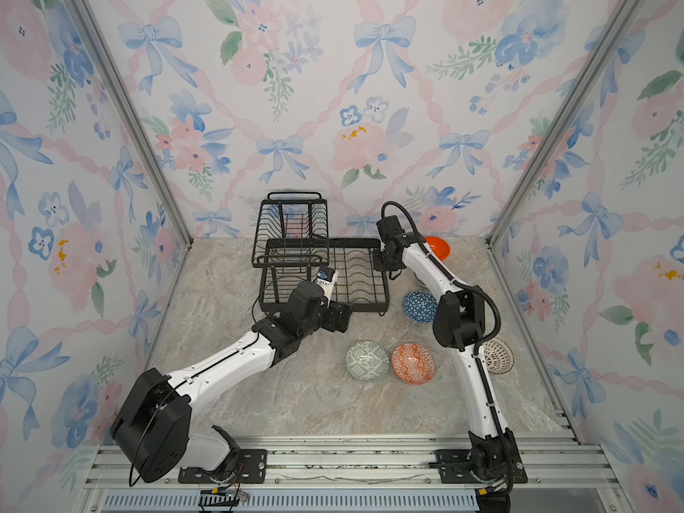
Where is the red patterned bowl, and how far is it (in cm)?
(413, 364), 90.4 cm
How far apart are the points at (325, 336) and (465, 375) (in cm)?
41.9
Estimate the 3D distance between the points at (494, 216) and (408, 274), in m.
0.40
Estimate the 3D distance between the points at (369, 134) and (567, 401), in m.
0.95
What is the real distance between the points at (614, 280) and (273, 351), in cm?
80.5
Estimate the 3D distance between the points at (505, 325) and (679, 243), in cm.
46.4
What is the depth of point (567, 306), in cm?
88.8
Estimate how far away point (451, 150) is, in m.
0.98
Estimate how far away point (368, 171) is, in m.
1.05
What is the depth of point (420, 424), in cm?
81.8
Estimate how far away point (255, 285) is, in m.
1.09
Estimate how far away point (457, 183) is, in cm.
106.9
